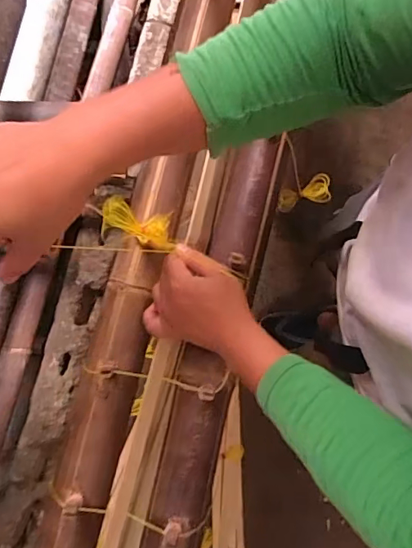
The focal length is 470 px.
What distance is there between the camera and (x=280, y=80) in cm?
34.0

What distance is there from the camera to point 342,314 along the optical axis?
0.60 meters

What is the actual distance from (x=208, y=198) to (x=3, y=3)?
3.744 feet

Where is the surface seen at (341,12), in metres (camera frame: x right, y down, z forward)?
(0.101, -0.196, 0.323)

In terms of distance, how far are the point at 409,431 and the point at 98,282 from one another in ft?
3.10

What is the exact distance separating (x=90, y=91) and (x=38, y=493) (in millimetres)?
1010

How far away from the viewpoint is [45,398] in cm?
120.1

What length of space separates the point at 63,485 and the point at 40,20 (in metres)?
1.34

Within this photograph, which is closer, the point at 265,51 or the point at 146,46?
the point at 265,51

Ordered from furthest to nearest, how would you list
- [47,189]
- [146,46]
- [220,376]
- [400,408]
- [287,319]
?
[287,319], [146,46], [220,376], [400,408], [47,189]

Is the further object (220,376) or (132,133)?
(220,376)

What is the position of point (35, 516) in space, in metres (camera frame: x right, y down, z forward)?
(-0.406, 0.579, 1.275)

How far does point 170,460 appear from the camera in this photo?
57.4 centimetres

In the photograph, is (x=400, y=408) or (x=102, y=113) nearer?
(x=102, y=113)

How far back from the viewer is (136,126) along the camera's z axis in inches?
12.83

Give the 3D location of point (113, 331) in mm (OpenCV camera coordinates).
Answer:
(-109, 65, 593)

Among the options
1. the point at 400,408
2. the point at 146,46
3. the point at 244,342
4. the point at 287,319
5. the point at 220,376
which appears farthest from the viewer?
the point at 287,319

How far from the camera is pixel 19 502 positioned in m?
1.25

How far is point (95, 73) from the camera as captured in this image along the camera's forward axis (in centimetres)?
123.9

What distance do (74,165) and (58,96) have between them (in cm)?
101.7

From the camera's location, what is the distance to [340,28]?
0.33m

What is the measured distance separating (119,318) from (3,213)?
0.28 meters

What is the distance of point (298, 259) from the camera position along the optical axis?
4.632ft
